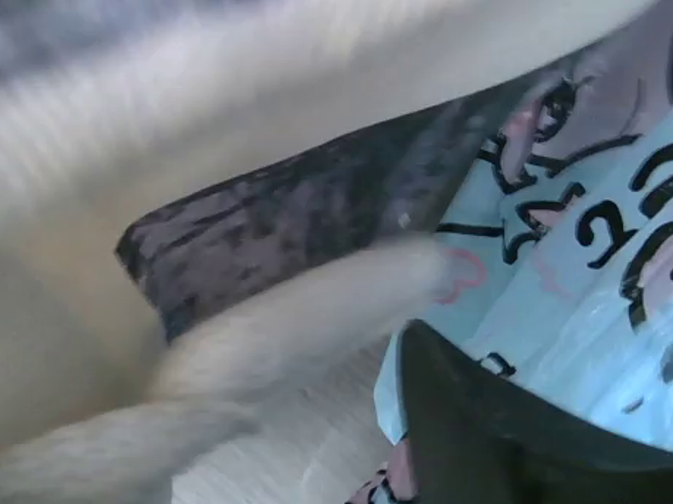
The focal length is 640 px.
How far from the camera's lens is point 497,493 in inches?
2.97

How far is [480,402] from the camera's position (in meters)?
0.09

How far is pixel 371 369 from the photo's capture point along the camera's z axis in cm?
25.4

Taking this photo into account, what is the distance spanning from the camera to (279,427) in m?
0.26

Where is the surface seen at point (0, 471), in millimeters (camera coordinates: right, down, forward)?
(-33, 22, 60)

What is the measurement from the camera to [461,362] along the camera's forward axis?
0.11 metres

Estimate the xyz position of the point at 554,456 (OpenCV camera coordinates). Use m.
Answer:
(0.023, 0.022, 0.069)

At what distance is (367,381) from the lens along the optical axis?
0.25m

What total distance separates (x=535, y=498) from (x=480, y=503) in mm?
20

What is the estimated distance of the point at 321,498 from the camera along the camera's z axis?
25.1cm

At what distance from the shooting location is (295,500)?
0.25 m

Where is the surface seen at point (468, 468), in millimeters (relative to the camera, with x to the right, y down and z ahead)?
(18, 30, 88)

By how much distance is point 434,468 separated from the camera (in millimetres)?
109
